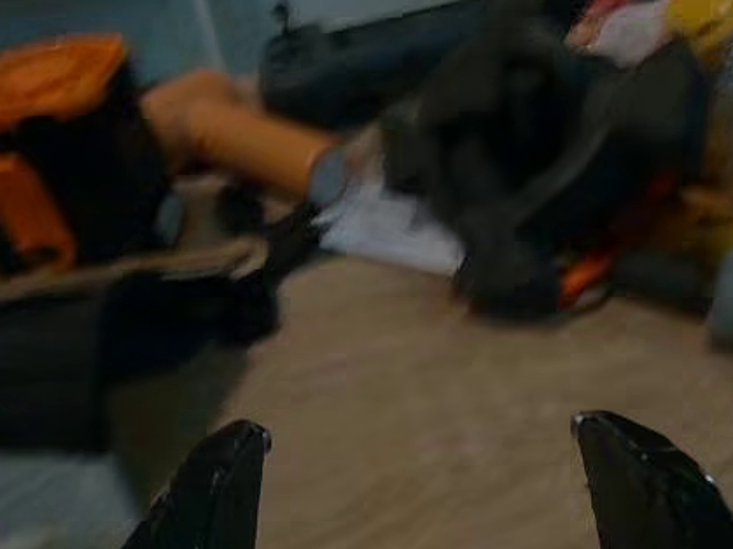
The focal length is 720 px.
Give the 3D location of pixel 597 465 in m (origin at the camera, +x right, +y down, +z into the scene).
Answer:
(0.034, 0.028, 0.102)

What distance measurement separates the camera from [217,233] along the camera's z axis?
0.305 metres

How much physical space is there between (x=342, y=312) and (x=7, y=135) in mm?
130

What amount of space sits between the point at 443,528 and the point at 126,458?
9.8 centimetres

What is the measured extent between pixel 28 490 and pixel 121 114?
13.8cm

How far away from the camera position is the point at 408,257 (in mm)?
270

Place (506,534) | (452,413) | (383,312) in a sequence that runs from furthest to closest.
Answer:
(383,312), (452,413), (506,534)

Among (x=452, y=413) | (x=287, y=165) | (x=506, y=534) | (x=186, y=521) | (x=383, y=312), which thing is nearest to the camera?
(x=186, y=521)

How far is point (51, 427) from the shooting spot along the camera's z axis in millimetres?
191

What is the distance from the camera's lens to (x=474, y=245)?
24.3 cm

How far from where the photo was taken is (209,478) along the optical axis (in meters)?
0.086

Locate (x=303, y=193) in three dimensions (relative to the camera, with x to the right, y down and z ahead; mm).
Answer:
(-27, -34, 305)

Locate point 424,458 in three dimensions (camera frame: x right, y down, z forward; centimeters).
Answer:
(1.7, 5.3, 20.2)

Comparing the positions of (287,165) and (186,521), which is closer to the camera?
(186,521)

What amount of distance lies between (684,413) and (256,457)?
14.6 centimetres

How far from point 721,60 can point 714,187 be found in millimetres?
37

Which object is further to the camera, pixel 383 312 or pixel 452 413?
pixel 383 312

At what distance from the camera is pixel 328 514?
0.192 m

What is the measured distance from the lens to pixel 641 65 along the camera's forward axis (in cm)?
22.4

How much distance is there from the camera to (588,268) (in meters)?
0.236

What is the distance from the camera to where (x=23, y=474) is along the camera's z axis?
0.189 m

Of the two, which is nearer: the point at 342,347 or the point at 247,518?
the point at 247,518

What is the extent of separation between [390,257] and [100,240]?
11.0 centimetres
